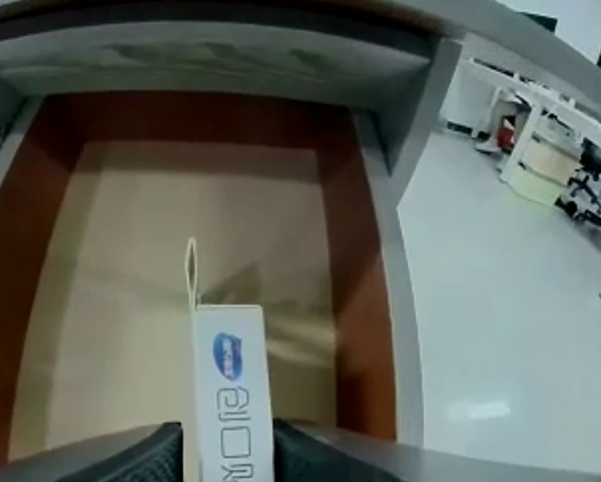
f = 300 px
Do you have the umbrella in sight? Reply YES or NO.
NO
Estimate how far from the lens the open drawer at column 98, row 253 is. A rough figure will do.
0.15m
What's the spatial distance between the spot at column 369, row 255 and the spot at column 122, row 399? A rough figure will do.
0.14m
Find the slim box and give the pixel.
column 235, row 375
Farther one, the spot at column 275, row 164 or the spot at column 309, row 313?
The spot at column 275, row 164
